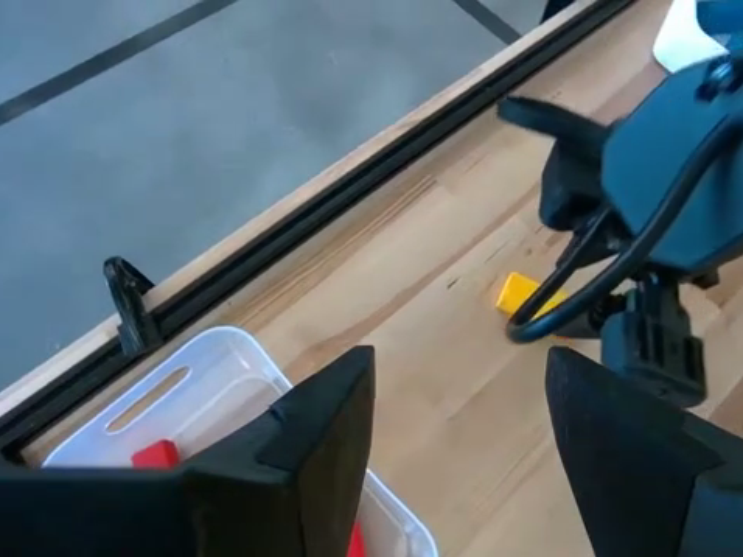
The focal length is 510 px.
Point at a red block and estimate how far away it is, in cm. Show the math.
Position in the image: (159, 456)
Edge pixels: (136, 453), (177, 453)
Size in pixels = 177 - 136 = 41 px
Physical size: about 2.6 cm
Distance from the camera = focal length * physical size / size in pixels = 510 * 2.6 / 41 = 32.3 cm
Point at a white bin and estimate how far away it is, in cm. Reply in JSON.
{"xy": [230, 383], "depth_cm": 37.4}
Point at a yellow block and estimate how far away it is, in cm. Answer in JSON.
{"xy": [510, 293], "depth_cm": 40.2}
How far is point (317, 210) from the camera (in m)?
0.41
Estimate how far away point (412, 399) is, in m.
0.38
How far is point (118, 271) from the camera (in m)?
0.36
